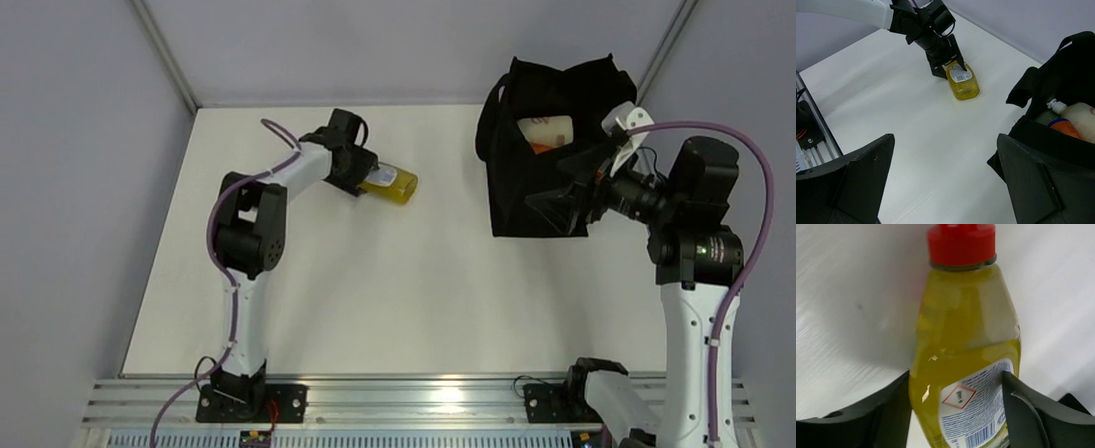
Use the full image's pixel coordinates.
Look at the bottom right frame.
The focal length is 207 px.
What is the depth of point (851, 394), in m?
0.142
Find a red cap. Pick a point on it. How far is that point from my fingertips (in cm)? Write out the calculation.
Where the fingertips would meet: at (959, 376), depth ~ 14.9 cm
Red cap: at (961, 242), depth ~ 10.1 cm
Ahead = object depth - fingertip depth = 10.1 - 14.9 = -4.8 cm
Right of the fingertips ~ 0.2 cm
Down from the fingertips ~ -7.2 cm
Distance = sqrt(ahead**2 + right**2 + down**2) = sqrt((-4.8)**2 + 0.2**2 + (-7.2)**2) = 8.7 cm
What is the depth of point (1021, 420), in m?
0.100
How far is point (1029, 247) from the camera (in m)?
0.143
